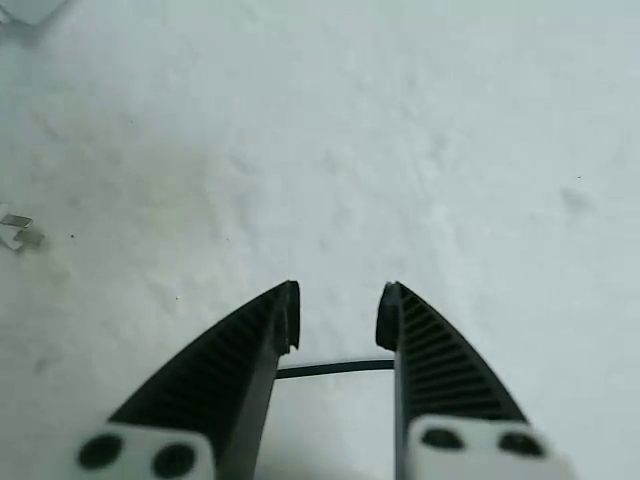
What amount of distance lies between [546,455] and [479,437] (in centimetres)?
1.0

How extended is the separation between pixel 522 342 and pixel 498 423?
0.179 meters

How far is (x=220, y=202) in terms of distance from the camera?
0.781 ft

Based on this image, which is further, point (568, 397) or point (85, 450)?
point (568, 397)

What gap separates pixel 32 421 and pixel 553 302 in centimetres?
31.8

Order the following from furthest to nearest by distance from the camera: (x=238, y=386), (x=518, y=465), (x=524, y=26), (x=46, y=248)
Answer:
(x=46, y=248)
(x=524, y=26)
(x=238, y=386)
(x=518, y=465)

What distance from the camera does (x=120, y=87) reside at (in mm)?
228

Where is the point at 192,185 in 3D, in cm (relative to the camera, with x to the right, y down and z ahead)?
(-6.4, -2.5, 23.7)

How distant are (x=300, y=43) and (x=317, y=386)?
18.4 centimetres

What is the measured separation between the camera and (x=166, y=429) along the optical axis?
0.258ft

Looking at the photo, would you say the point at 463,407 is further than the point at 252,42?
No

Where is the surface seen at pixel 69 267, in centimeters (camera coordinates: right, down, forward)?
(-13.7, 1.9, 25.4)

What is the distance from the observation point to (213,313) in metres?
0.255

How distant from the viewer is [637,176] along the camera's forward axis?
0.213m

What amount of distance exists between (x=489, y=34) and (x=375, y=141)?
0.224ft

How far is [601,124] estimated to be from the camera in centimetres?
20.9

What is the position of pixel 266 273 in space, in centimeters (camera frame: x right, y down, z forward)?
(-2.6, 2.2, 24.6)

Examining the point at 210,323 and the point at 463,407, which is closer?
the point at 463,407

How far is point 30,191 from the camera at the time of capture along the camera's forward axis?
24.5 cm

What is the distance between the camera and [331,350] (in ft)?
0.836

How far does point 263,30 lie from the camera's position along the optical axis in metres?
0.215

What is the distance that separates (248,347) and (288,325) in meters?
0.024

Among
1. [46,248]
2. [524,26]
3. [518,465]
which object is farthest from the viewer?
[46,248]
